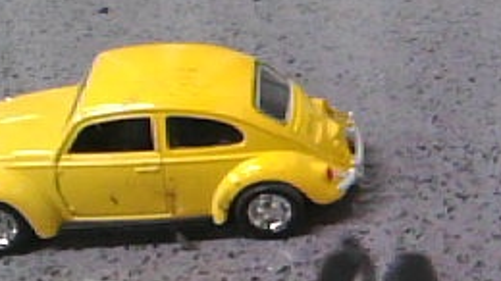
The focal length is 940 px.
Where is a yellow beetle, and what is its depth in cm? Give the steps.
Position in the image: (180, 129)
Endpoints: (141, 45), (152, 220)
Apparent span = √((152 − 141)² + (220 − 45)²) = 175 px
Physical span ≈ 4.7 cm
Distance from the camera = focal length × physical span ÷ apparent span = 940 × 4.7 ÷ 175 = 25.2 cm
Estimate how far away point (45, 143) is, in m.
0.238
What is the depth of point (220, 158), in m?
0.236
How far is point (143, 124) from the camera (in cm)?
23.3
